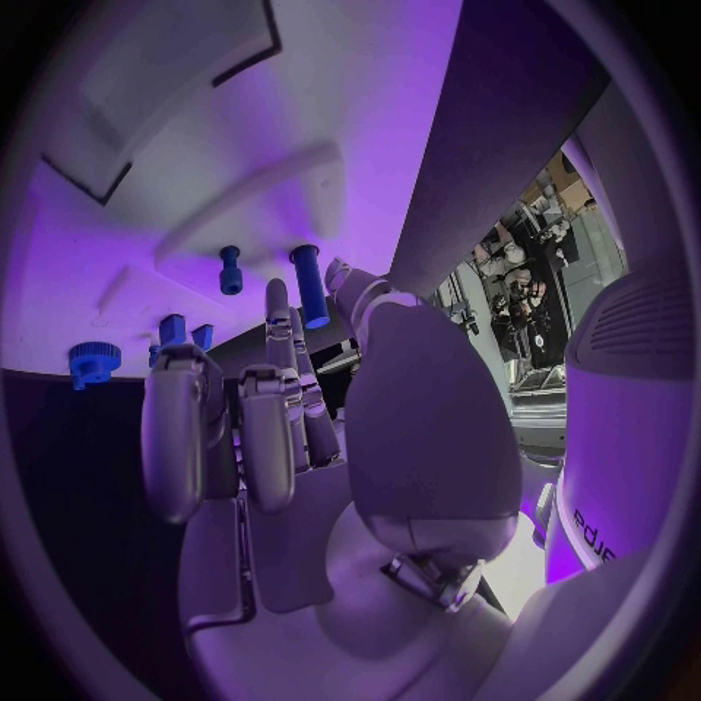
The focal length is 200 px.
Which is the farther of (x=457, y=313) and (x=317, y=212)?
(x=457, y=313)

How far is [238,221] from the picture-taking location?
8.0 cm

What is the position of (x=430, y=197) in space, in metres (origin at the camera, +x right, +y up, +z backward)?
(0.067, 0.096, -0.129)

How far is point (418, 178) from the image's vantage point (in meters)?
0.108

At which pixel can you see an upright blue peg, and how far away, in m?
(308,285), 0.115 m

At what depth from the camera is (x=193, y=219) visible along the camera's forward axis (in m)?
0.068

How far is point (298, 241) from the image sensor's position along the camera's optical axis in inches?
4.49

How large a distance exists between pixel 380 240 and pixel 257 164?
11.4 centimetres

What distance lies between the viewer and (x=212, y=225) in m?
0.074

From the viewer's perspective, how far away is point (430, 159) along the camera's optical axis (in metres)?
0.093

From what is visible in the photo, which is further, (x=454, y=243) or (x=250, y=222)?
(x=454, y=243)

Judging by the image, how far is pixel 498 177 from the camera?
0.114 meters

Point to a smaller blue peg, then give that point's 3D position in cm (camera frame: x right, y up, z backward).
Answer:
(232, 269), at (-6.0, 3.4, -9.1)

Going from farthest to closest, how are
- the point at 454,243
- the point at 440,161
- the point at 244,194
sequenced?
1. the point at 454,243
2. the point at 440,161
3. the point at 244,194

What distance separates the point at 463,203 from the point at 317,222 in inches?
5.58

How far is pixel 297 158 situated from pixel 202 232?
5.4 centimetres

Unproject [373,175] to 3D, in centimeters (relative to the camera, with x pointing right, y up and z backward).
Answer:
(1.5, 7.6, -9.1)

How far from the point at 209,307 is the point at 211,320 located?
0.023 meters

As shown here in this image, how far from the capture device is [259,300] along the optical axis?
0.163 metres
